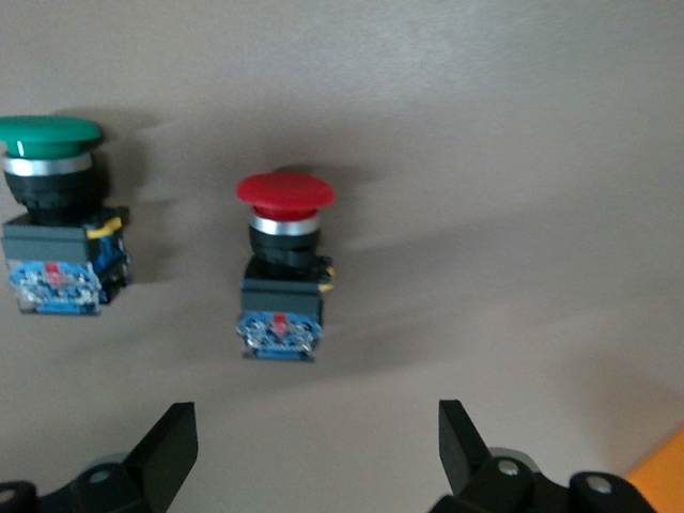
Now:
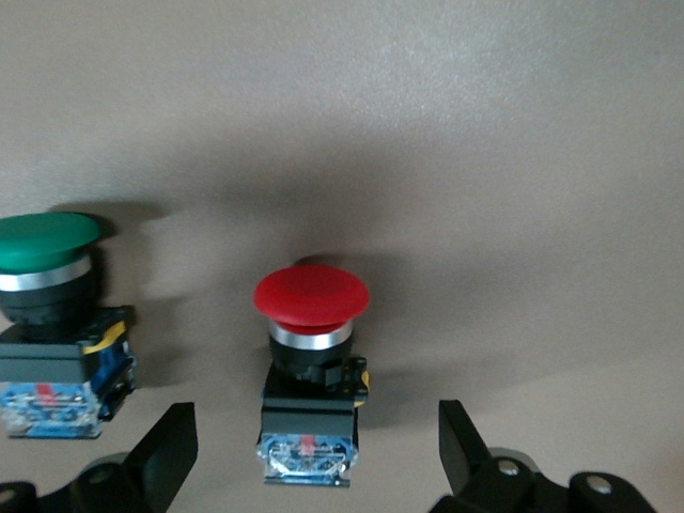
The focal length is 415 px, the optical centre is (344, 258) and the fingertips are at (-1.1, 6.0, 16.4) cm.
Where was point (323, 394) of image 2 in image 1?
[294, 277]
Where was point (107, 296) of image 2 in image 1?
[105, 197]
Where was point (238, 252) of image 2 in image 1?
[223, 161]
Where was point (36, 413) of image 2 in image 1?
[45, 290]
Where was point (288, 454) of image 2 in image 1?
[262, 332]
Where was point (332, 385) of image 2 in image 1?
[301, 268]
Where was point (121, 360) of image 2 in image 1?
[117, 255]
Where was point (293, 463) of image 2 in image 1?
[267, 339]
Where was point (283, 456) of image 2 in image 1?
[259, 334]
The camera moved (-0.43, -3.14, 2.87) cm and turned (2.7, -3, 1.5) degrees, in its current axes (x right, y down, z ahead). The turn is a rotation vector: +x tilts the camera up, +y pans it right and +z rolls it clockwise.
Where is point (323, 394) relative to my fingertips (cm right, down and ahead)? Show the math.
In image 1: (294, 277)
Lens distortion: small
Corrected for the turn = (294, 277) rotated by (-2.7, 3, -1.5) degrees = (317, 298)
Disparity in y = 298 - 394 = -96 px
Pixels from centre = 298 - 258 = 40 px
Depth = (focal length · move down - pixels from centre · move ahead) / disparity = (415 · (-3.14) - 40 · 2.87) / (-96) = (-1303.1 - 114.8) / (-96) = -1417.9 / (-96) = 14.8 cm
Right of the camera = (x - centre x) · depth / focal length = (323 - 344) · 14.8 / 415 = -0.7 cm
Down from the camera = (y - centre y) · depth / focal length = (394 - 258) · 14.8 / 415 = 4.9 cm
From the fingertips = (right, down, depth) - fingertips = (-0.7, 4.9, 14.8) - (-1.1, 6.0, 16.4) = (0.4, -1.1, -1.6) cm
Between the fingers? maybe
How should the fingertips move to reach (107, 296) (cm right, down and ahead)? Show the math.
In image 1: (105, 197)
Lens distortion: small
Corrected for the turn = (105, 197) rotated by (-2.7, 3, -1.5) degrees = (133, 224)
Disparity in y = 224 - 296 = -72 px
Pixels from centre = 224 - 258 = -34 px
Depth = (focal length · move down - pixels from centre · move ahead) / disparity = (415 · (-3.14) - (-34) · 2.87) / (-72) = (-1303.1 - (-97.58)) / (-72) = -1205.52 / (-72) = 16.7 cm
Right of the camera = (x - centre x) · depth / focal length = (107 - 344) · 16.7 / 415 = -9.5 cm
Down from the camera = (y - centre y) · depth / focal length = (296 - 258) · 16.7 / 415 = 1.5 cm
From the fingertips = (right, down, depth) - fingertips = (-9.5, 1.5, 16.7) - (-1.1, 6.0, 16.4) = (-8.4, -4.5, 0.3) cm
Between the fingers? no
